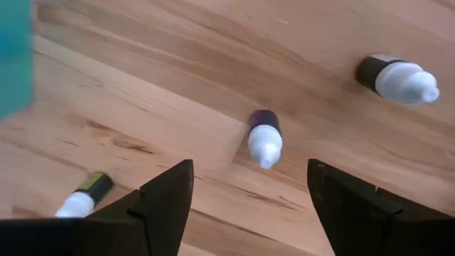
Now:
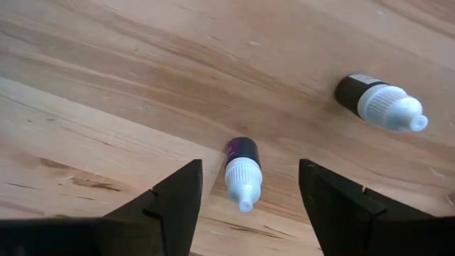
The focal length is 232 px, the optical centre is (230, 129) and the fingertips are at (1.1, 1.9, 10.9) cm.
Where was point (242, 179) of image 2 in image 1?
[265, 142]
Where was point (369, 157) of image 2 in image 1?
[385, 137]
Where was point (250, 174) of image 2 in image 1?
[272, 138]
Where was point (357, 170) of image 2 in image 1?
[374, 149]
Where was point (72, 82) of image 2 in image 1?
[119, 52]
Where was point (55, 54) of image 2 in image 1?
[107, 26]
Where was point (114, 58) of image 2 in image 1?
[156, 32]
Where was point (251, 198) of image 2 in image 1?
[271, 158]
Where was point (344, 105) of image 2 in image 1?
[364, 84]
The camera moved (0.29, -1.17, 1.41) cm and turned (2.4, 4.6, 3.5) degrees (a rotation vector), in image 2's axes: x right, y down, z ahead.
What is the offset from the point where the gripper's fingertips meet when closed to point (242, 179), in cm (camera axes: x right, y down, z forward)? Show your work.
Match in image 1: (265, 142)
Lens distortion: small
Corrected for the turn = (265, 142) rotated by (-2.4, -4.6, -3.5) degrees = (247, 150)
Shift in y = 150 - 179 = -29 px
Pixels from centre = 150 - 129 = 21 px
Depth = (focal length × move down - pixels from centre × move ahead) / shift = (232 × (-1.17) - 21 × 1.41) / (-29) = (-271.44 - 29.61) / (-29) = -301.05 / (-29) = 10.4 cm
Right of the camera = (x - centre x) × depth / focal length = (242 - 230) × 10.4 / 232 = 0.5 cm
Down from the camera = (y - centre y) × depth / focal length = (179 - 129) × 10.4 / 232 = 2.2 cm
Offset = (right, down, depth) - fingertips = (0.5, 2.2, 10.4) - (1.1, 1.9, 10.9) = (-0.6, 0.3, -0.5) cm
Would the fingertips close on that exact spot? yes
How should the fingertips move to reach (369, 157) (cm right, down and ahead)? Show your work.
Match in image 1: (385, 137)
Lens distortion: small
Corrected for the turn = (385, 137) rotated by (-2.4, -4.6, -3.5) degrees = (360, 138)
Shift in y = 138 - 157 = -19 px
Pixels from centre = 138 - 129 = 9 px
Depth = (focal length × move down - pixels from centre × move ahead) / shift = (232 × (-1.17) - 9 × 1.41) / (-19) = (-271.44 - 12.69) / (-19) = -284.13 / (-19) = 15.0 cm
Right of the camera = (x - centre x) × depth / focal length = (369 - 230) × 15.0 / 232 = 9.0 cm
Down from the camera = (y - centre y) × depth / focal length = (157 - 129) × 15.0 / 232 = 1.8 cm
Offset = (right, down, depth) - fingertips = (9.0, 1.8, 15.0) - (1.1, 1.9, 10.9) = (7.9, -0.1, 4.1) cm
Would the fingertips close on that exact spot? no
